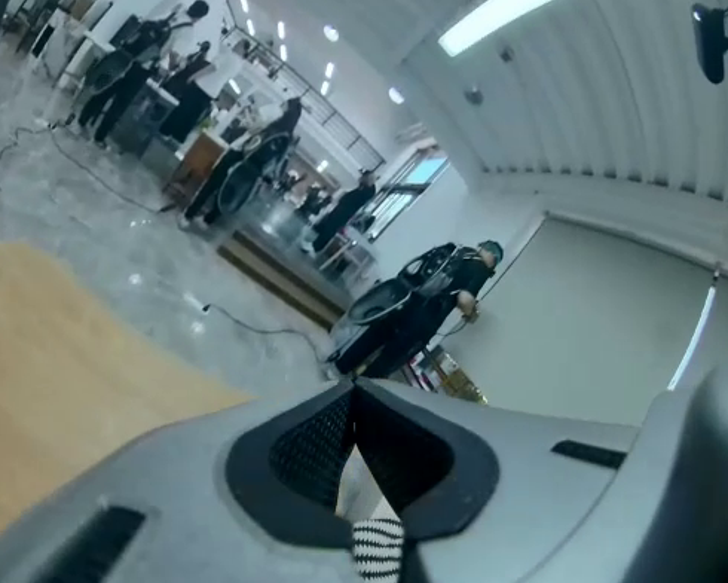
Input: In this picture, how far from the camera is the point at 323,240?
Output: ~3.20 meters
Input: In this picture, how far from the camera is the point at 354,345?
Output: ~1.69 meters
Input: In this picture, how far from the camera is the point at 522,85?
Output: ~1.23 meters
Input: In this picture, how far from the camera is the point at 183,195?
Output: ~1.84 meters
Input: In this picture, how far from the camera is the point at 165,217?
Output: ~1.44 meters
